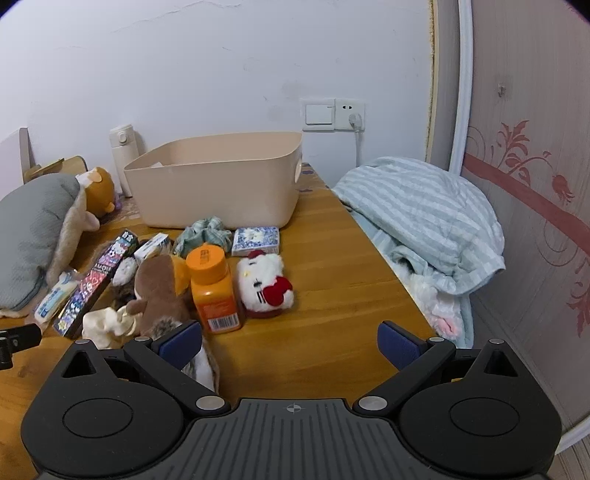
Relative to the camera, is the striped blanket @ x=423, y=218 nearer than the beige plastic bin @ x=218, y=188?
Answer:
no
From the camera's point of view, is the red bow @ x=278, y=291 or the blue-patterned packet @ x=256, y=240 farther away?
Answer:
the blue-patterned packet
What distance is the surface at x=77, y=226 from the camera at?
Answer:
0.369 m
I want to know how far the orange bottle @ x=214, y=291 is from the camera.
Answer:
0.240 m
